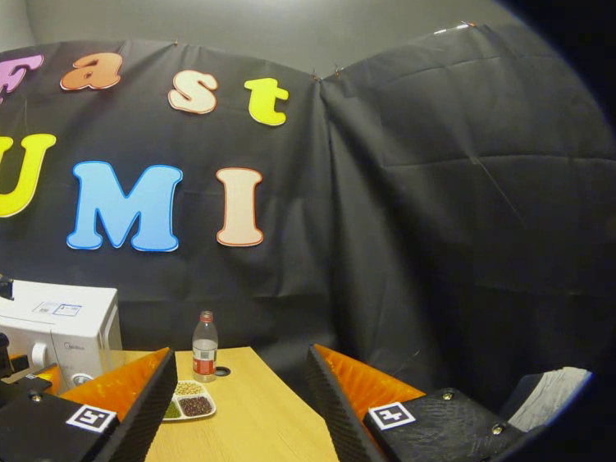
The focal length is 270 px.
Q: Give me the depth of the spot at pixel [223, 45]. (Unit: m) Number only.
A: 0.879
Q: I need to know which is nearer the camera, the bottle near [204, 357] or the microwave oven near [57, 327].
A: microwave oven
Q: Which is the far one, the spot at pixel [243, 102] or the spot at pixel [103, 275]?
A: spot at pixel [243, 102]
